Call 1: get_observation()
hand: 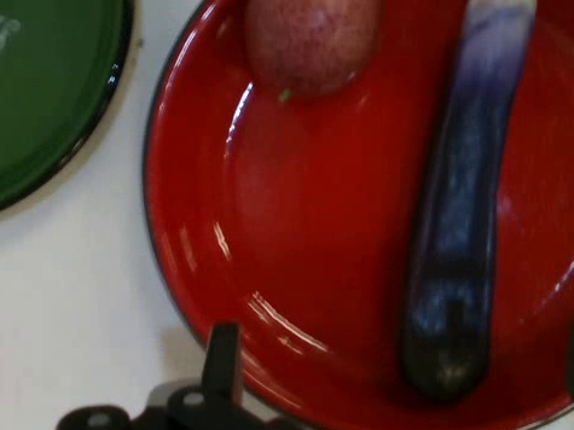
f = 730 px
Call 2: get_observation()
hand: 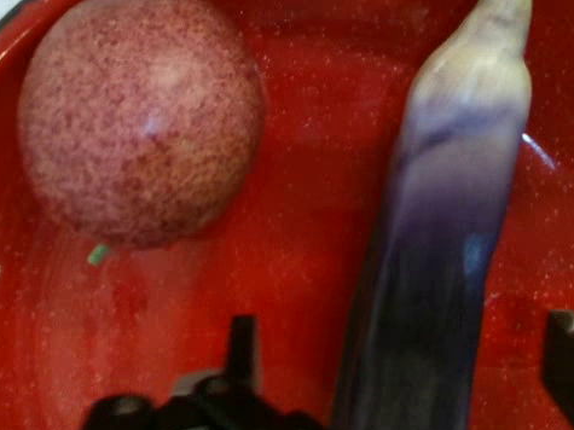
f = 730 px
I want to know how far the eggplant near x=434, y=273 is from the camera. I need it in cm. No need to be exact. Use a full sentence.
Seen from the camera, the eggplant near x=434, y=273 lies at a depth of 19 cm.

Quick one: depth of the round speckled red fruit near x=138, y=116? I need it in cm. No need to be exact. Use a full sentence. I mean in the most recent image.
The distance between the lens and the round speckled red fruit near x=138, y=116 is 16 cm.

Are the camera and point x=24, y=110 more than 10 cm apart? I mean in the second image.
yes

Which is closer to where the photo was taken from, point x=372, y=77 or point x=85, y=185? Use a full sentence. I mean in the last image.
Of point x=372, y=77 and point x=85, y=185, the shallower in depth is point x=85, y=185.

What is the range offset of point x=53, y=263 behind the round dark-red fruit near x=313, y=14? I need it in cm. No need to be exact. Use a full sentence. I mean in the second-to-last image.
Relative to the camera, point x=53, y=263 is deeper than the round dark-red fruit near x=313, y=14 by 7 cm.

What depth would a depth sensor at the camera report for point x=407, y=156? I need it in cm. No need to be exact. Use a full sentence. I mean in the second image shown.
From the look of it, point x=407, y=156 is 18 cm from the camera.

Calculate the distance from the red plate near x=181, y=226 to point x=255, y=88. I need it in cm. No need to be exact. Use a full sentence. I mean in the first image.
The real-world distance between the red plate near x=181, y=226 and point x=255, y=88 is approximately 8 cm.

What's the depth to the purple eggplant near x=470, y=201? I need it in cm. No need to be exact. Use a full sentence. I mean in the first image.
The camera is separated from the purple eggplant near x=470, y=201 by 32 cm.

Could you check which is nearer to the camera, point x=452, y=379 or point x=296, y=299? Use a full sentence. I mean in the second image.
In the comparison between point x=452, y=379 and point x=296, y=299, the closer to the camera is point x=452, y=379.

